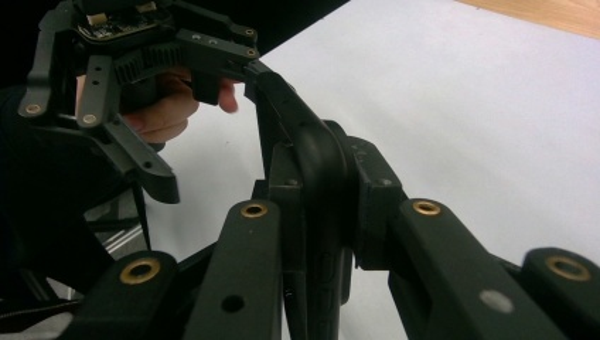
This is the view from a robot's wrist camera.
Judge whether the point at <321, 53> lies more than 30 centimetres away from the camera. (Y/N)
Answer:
Y
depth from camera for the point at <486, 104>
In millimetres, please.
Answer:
300 millimetres.
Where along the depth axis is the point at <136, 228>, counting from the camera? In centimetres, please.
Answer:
It's 138.4 centimetres away.
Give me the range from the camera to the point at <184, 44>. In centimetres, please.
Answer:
About 17.9 centimetres from the camera.
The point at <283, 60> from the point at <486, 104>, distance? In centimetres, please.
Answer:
They're about 30.4 centimetres apart.
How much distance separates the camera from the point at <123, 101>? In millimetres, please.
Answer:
It's 202 millimetres away.
